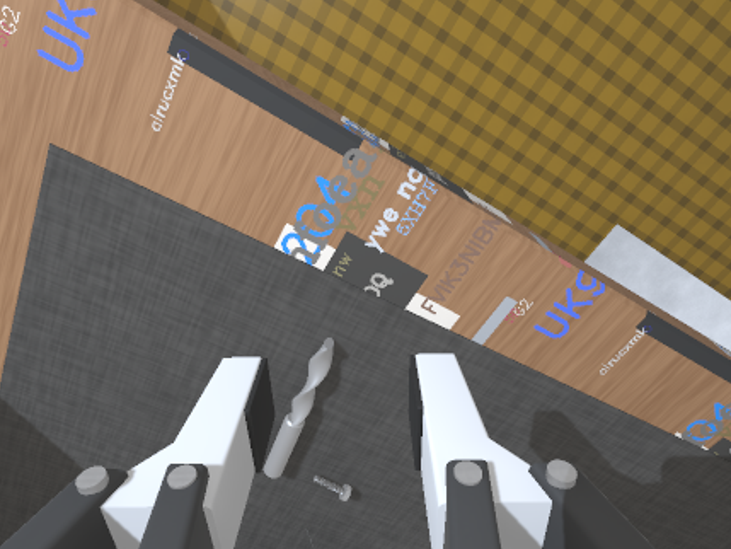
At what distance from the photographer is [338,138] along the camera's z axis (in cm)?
15.3

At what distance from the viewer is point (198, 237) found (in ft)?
0.55

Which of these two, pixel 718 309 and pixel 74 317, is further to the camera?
pixel 718 309

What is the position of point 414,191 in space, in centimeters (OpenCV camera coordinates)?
(1.7, -2.8, 16.0)

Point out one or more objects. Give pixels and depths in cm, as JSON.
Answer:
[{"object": "bolt", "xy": [336, 488], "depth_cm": 21.4}]

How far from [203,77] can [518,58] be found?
2.903 ft

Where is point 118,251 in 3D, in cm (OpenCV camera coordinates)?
(-9.0, -0.8, 16.9)

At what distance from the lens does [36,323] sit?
18.2 centimetres

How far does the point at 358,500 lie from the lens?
224mm

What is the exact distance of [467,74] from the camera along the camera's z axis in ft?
2.95

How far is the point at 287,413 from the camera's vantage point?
0.659 feet

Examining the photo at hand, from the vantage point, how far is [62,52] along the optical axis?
14.3 cm

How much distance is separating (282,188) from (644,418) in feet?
0.59

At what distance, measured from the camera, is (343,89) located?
2.990ft

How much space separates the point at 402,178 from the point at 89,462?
0.19 meters

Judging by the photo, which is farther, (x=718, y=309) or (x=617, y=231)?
(x=617, y=231)

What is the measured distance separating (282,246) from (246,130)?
4.1cm
